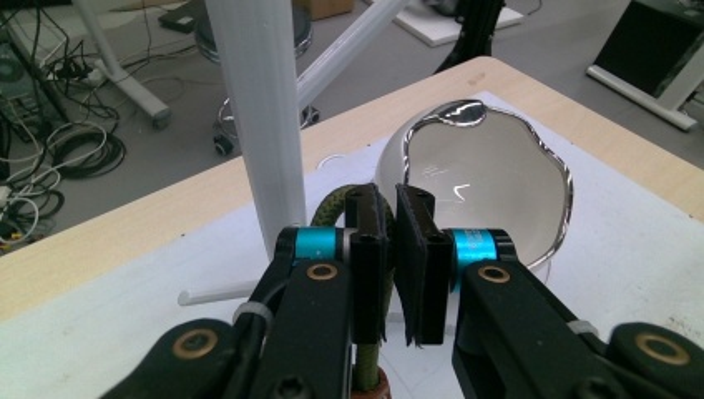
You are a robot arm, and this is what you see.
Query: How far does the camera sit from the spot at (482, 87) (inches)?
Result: 19.9 in
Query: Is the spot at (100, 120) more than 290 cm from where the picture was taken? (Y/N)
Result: N
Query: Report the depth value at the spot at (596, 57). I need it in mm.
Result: 1734 mm
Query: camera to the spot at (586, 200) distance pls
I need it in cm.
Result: 35.3 cm
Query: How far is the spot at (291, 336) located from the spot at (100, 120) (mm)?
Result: 1711 mm
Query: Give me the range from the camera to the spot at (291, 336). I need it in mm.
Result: 52 mm
